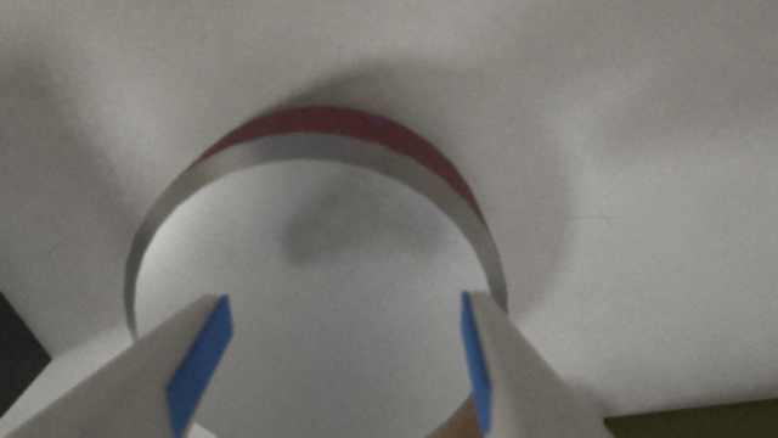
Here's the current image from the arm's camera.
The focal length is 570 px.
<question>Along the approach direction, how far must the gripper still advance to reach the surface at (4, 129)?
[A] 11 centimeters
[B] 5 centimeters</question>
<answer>[B] 5 centimeters</answer>
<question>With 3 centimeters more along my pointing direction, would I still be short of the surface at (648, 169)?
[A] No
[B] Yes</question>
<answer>[B] Yes</answer>
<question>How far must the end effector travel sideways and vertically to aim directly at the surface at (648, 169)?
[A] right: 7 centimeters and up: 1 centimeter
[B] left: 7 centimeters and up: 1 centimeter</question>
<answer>[A] right: 7 centimeters and up: 1 centimeter</answer>
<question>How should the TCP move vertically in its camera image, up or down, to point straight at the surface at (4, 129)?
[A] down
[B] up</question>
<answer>[B] up</answer>
